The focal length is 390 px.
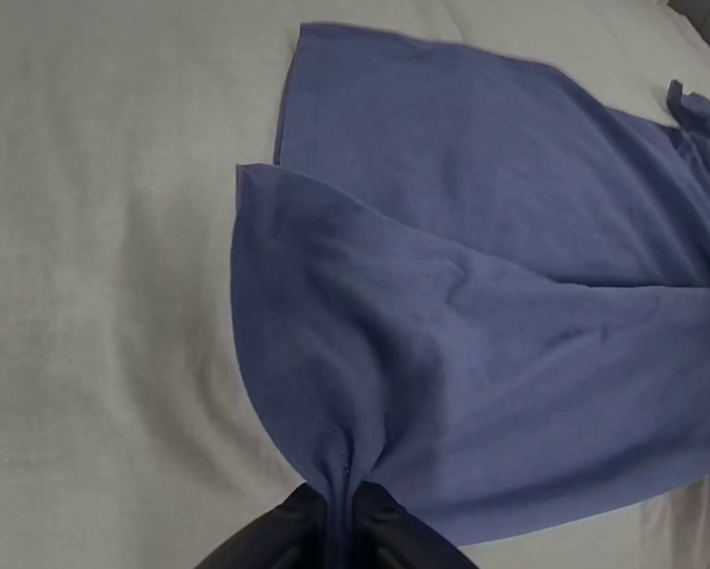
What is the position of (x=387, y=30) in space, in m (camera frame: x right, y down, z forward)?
(0.029, -0.226, 0.296)

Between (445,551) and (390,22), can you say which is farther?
(390,22)

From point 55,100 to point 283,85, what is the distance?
0.638 ft

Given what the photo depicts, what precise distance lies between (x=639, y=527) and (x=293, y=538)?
225 millimetres

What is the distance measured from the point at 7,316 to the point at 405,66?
319 mm

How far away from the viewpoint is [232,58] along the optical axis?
259mm

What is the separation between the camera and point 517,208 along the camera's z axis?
226mm

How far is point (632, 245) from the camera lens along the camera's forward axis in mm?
228

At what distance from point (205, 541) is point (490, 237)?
216mm

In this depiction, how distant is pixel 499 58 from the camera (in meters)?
0.299

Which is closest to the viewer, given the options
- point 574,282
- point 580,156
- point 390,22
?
point 574,282

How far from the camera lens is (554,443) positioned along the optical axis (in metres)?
0.170

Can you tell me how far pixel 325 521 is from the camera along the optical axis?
0.082 metres

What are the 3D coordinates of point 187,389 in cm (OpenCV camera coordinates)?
(-7.7, 4.7, 16.1)

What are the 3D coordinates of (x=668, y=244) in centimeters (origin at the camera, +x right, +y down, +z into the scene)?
(23.1, -3.6, 22.2)

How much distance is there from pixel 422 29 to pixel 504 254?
241mm

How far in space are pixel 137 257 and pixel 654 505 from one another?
1.104 ft

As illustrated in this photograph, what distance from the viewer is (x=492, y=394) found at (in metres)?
0.165

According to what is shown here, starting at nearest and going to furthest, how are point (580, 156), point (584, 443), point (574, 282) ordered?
1. point (584, 443)
2. point (574, 282)
3. point (580, 156)

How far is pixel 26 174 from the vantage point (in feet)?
0.650

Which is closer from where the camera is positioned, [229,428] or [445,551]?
[445,551]

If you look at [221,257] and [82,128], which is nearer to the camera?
[221,257]

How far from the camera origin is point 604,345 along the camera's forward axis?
0.192m
